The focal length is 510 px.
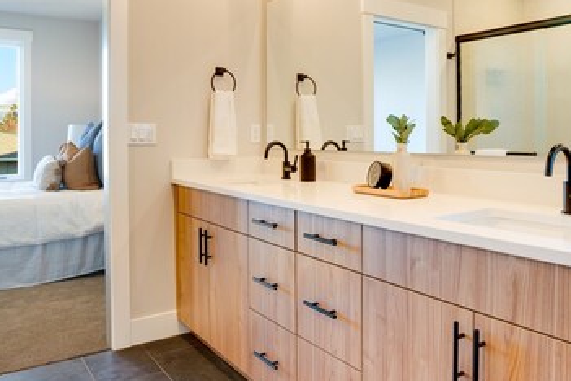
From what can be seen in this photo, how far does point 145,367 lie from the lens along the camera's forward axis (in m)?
2.57

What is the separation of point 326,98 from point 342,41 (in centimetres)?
31

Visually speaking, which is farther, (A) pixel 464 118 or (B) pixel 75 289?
(B) pixel 75 289

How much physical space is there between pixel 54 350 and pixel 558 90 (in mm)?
2635

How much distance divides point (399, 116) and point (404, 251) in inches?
36.1

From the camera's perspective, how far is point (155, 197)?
2820 mm

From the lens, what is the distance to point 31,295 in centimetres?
366

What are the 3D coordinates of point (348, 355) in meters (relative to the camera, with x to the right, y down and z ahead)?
(0.20, 0.51, 1.65)

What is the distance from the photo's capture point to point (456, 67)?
1916mm

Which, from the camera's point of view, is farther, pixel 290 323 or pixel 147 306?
pixel 147 306

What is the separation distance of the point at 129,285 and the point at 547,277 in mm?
2203

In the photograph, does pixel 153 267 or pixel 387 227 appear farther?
pixel 153 267

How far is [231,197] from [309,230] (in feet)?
1.91

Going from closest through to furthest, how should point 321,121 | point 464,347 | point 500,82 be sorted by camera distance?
point 464,347, point 500,82, point 321,121

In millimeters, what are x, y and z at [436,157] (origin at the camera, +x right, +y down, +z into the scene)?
(611, -138, 2034)

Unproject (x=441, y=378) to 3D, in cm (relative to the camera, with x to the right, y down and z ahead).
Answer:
(40, 47, 134)

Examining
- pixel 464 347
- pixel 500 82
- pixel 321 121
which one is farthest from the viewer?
pixel 321 121

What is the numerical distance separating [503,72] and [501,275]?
36.2 inches

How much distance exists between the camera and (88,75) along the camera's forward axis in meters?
6.11

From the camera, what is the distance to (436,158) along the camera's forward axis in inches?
80.1

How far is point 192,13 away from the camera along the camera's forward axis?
9.25ft

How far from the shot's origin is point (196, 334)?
2745mm

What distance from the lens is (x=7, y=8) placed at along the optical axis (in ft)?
18.0
